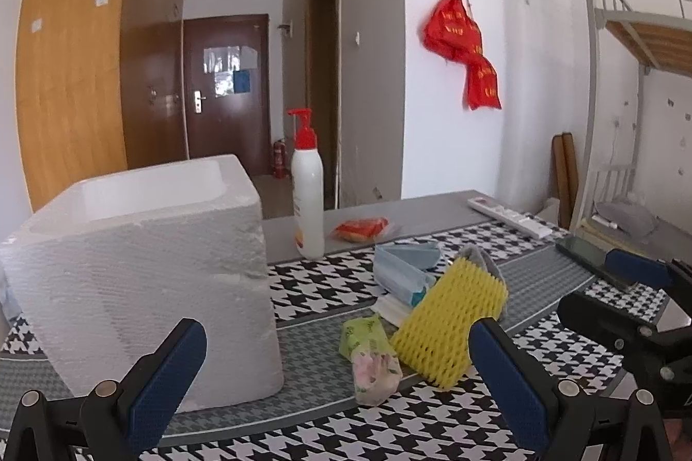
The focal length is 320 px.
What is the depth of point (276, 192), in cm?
323.6
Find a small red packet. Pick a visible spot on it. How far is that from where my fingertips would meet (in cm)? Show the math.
Where the fingertips would meet: pixel (335, 310), depth ≈ 13.1 cm
Small red packet: pixel (364, 230), depth ≈ 47.4 cm
Ahead = object depth - fingertip depth = 47.4 - 13.1 = 34.3 cm
Right of the fingertips ≈ 4.2 cm
Down from the fingertips ≈ -3.1 cm
Total distance = sqrt(ahead^2 + right^2 + down^2) = sqrt(34.3^2 + 4.2^2 + (-3.1)^2) = 34.7 cm
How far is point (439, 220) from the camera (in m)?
0.560
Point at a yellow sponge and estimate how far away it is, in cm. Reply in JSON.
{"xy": [433, 340], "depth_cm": 24.7}
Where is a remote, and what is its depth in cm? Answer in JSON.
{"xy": [519, 221], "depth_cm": 50.8}
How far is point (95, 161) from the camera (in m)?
1.067
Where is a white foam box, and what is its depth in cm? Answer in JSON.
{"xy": [128, 254], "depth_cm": 14.5}
